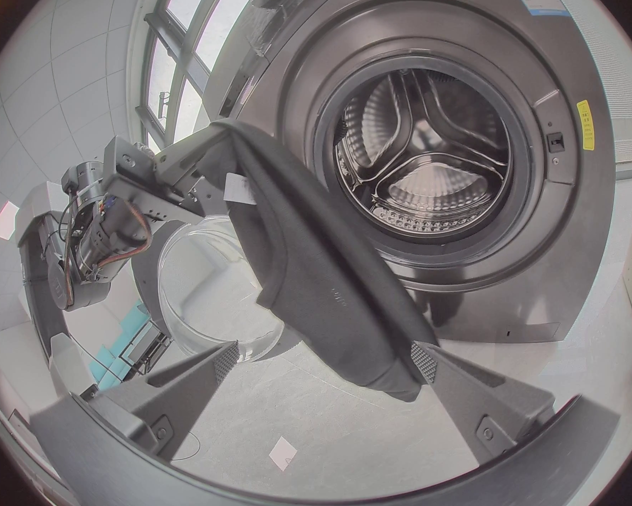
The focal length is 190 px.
Range to pixel (322, 382)?
Answer:
Roughly 556 millimeters
How far does the camera sit from pixel (338, 83)?
Answer:
Roughly 182 millimeters
which one closer to camera, pixel (332, 166) or pixel (210, 137)?
Answer:
Pixel (210, 137)
Judge whether pixel (280, 196) lies more than 300 millimeters away from the camera.
Answer:
No
Would you say pixel (221, 106) lies more than 100 millimeters from where the camera is?
Answer:
Yes
